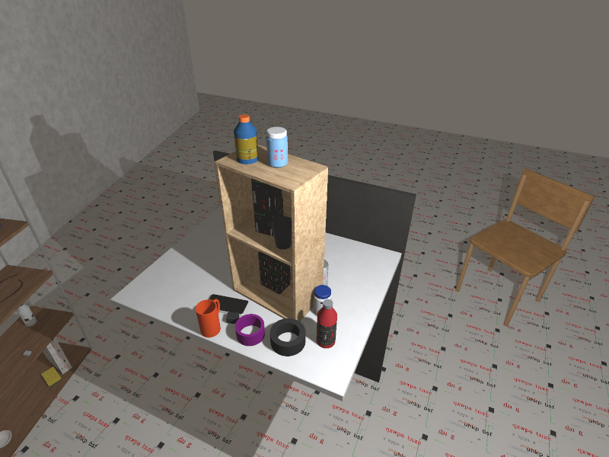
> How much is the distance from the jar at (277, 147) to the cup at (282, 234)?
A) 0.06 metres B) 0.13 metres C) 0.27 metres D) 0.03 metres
C
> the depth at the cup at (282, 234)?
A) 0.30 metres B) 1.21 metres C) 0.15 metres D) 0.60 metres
B
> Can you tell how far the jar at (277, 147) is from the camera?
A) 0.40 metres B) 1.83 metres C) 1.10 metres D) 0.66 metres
C
